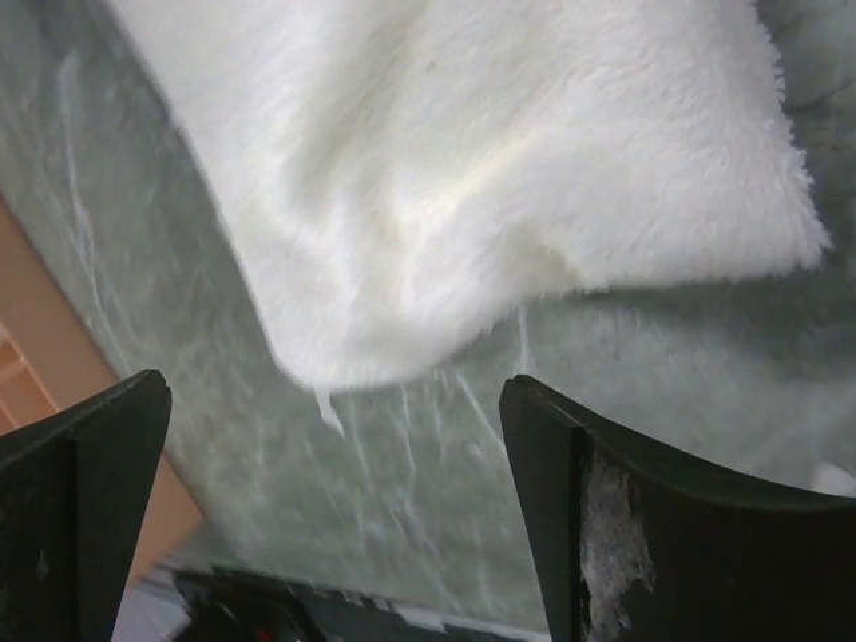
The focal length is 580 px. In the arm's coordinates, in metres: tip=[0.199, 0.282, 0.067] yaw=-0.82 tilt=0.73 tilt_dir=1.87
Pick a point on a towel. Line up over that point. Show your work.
Towel: pixel (470, 157)
Where the gripper would land: (397, 342)
Error right in the picture: about 0.008 m
Error up in the picture: about 0.051 m
Picture right, in the arm's axes = (cos(yaw), sin(yaw)) = (cos(-0.82), sin(-0.82)) = (0.682, -0.731)
Picture up, in the arm's axes = (-sin(yaw), cos(yaw)) = (0.731, 0.682)
Move = error right * picture right + error up * picture up = 0.008 * (0.682, -0.731) + 0.051 * (0.731, 0.682) = (0.043, 0.029) m
Goal = tip + move = (0.199, 0.282) + (0.043, 0.029) = (0.242, 0.311) m
Distance to move = sqrt(0.043^2 + 0.029^2) = 0.052 m
Lined up before moving (within 0.02 m)? 0.052 >= 0.02, so no
